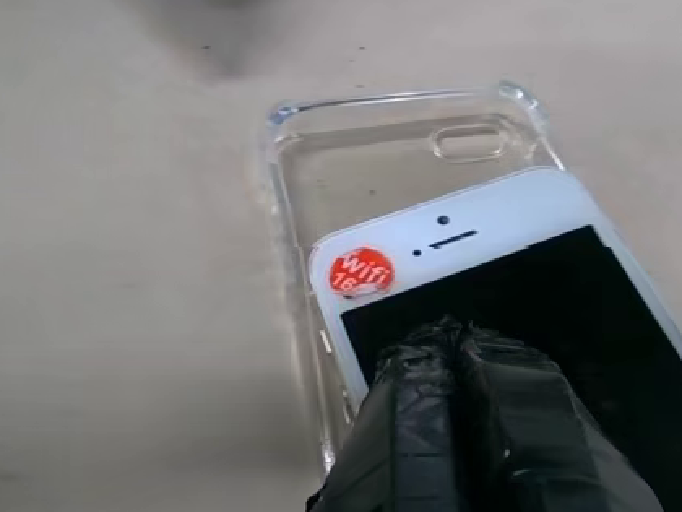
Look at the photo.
From the camera's viewpoint, the farther of the point at (x=361, y=47) and the point at (x=168, y=283) is the point at (x=361, y=47).
Between the point at (x=231, y=386) and the point at (x=463, y=129), the object deeper in the scene is the point at (x=463, y=129).
Ranking the point at (x=306, y=17) and the white smartphone at (x=507, y=236) by depth, the farther comes out as the point at (x=306, y=17).
Straight-line distance, the white smartphone at (x=507, y=236) to the point at (x=168, y=283): 6 cm.
In camera coordinates, the point at (x=302, y=213) has a depth of 12 cm.
